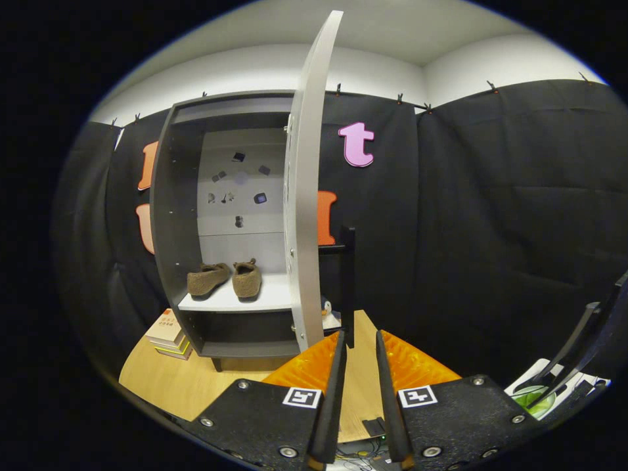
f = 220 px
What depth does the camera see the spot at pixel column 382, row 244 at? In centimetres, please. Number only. 99.3
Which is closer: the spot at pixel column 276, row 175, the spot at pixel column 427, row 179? spot at pixel column 276, row 175
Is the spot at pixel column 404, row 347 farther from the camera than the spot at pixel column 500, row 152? no
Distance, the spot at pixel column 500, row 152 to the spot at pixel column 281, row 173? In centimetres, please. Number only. 86.4
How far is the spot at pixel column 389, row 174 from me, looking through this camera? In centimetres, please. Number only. 95.2
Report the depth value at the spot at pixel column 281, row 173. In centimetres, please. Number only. 75.6
